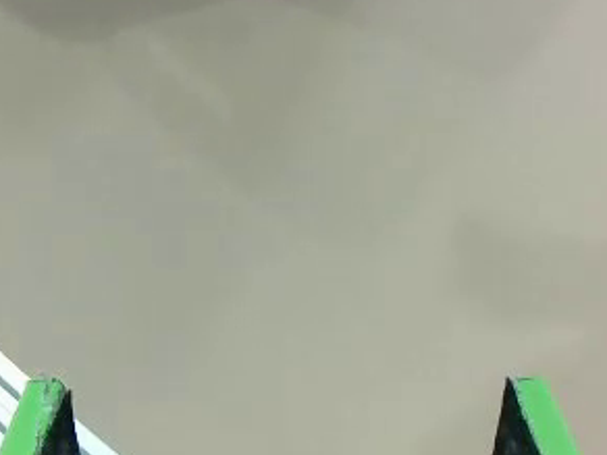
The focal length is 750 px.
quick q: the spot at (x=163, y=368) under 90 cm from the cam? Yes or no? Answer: yes
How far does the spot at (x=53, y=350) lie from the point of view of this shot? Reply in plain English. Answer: The photo places the spot at (x=53, y=350) at a depth of 40.3 cm.
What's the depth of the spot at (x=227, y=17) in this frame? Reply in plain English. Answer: From the viewpoint of this photo, the spot at (x=227, y=17) is 40.4 cm away.
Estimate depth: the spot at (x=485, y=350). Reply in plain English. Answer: The spot at (x=485, y=350) has a depth from the camera of 39.9 cm.
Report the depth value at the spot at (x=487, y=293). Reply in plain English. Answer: As far as I can tell, the spot at (x=487, y=293) is 39.9 cm from the camera.
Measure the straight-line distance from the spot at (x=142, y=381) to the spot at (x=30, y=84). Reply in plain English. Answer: distance from the spot at (x=142, y=381) to the spot at (x=30, y=84) is roughly 18.0 cm
